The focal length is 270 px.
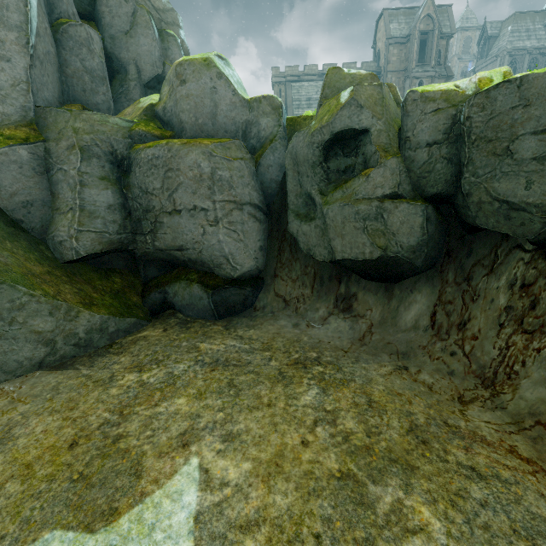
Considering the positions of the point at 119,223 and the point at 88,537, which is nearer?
the point at 88,537

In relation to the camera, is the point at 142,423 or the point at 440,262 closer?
the point at 142,423

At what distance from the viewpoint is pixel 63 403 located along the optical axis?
597cm

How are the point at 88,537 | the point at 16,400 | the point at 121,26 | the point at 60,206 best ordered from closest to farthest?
the point at 88,537 → the point at 16,400 → the point at 60,206 → the point at 121,26

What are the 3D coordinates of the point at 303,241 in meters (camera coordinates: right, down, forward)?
(1.00, -1.05, 8.98)

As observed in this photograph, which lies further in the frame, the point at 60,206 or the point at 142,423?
the point at 60,206

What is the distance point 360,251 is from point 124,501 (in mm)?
6658

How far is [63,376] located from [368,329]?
8.20 meters

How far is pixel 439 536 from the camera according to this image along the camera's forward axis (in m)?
3.48

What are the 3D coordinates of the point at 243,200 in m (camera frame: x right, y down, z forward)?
(-0.99, -2.46, 9.20)

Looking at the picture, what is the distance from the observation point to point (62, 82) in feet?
35.1

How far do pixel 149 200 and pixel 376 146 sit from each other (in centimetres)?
731

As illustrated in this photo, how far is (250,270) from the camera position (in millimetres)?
9844

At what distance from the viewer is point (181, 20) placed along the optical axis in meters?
15.3

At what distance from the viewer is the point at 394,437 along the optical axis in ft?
16.0

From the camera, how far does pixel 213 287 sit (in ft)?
31.0

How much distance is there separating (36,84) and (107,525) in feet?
40.4

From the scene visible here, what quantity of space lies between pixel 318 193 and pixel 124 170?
6.70 metres

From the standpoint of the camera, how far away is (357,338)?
7.91m

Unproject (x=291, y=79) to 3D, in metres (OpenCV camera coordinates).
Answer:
(2.92, -30.77, 43.47)

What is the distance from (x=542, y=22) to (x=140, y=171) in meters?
70.7

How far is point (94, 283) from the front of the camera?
30.0 feet

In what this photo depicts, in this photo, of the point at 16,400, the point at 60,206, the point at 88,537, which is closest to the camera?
the point at 88,537
